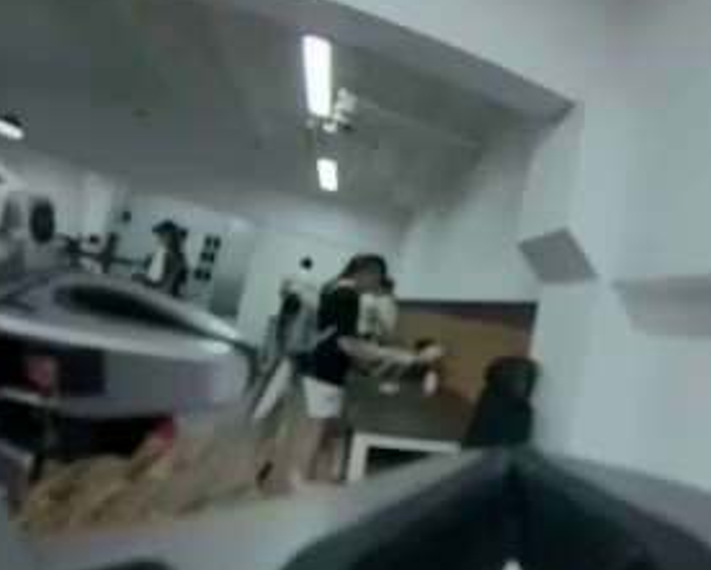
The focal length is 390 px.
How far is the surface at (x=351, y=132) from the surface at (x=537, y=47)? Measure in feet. 9.8 feet.
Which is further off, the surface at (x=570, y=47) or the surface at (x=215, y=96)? The surface at (x=215, y=96).
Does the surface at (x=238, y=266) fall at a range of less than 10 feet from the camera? No.
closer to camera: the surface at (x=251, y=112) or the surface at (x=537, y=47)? The surface at (x=537, y=47).
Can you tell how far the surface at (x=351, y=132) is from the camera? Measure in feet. 13.0 feet.
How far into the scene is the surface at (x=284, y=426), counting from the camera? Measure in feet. 11.2 feet.
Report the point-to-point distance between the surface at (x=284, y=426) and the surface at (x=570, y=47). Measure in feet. 11.1 feet.
